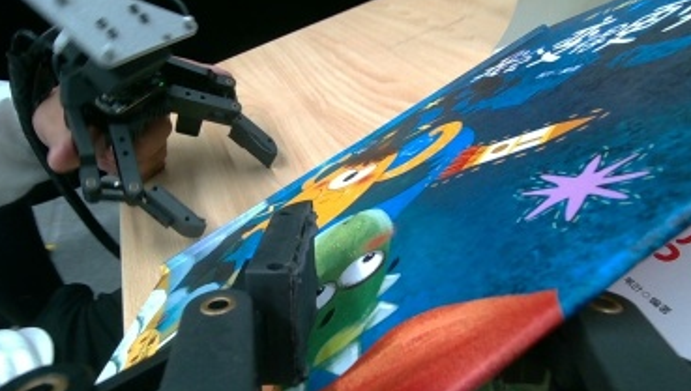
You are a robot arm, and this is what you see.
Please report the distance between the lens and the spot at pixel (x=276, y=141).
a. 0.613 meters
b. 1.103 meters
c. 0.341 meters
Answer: c
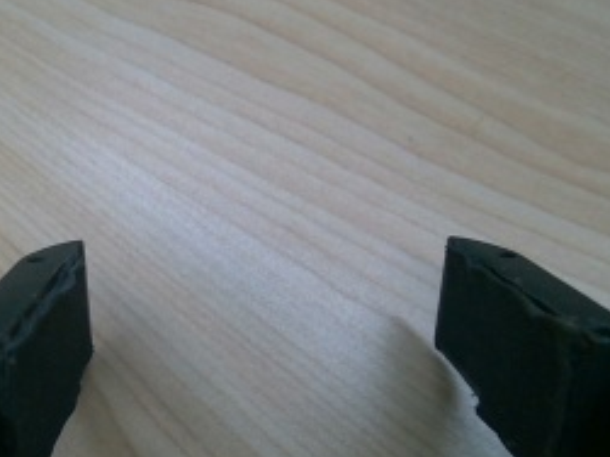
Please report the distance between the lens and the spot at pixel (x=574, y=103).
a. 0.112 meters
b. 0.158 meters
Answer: b
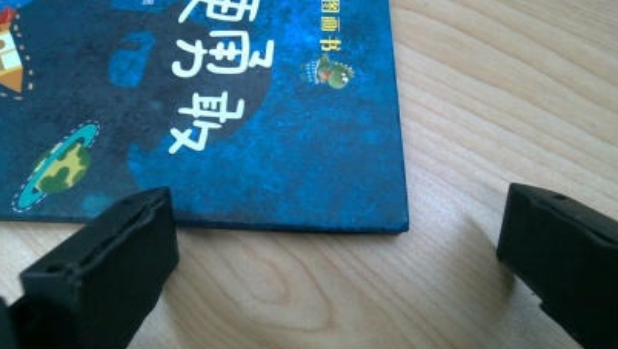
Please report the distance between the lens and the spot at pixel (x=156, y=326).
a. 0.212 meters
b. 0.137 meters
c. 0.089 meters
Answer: c
